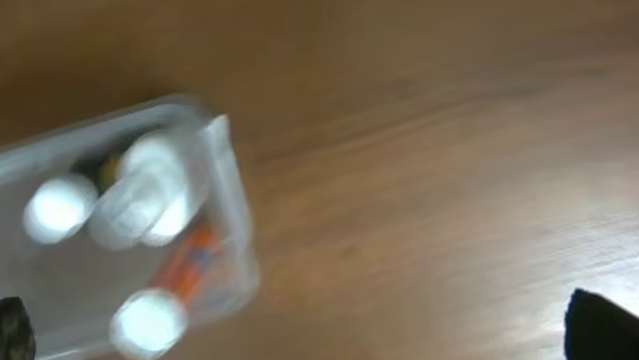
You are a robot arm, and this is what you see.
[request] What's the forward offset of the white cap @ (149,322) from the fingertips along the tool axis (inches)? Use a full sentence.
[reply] For the fingertips to be even with the white cap @ (149,322), the arm must advance 5.4 in.
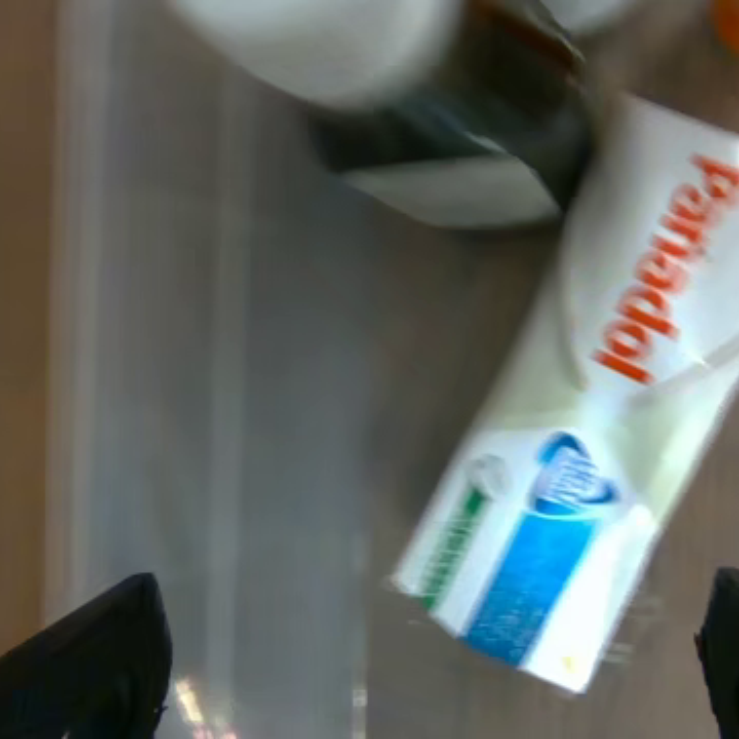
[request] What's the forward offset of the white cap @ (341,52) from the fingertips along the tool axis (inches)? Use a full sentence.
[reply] For the fingertips to be even with the white cap @ (341,52), the arm must advance 0.7 in.
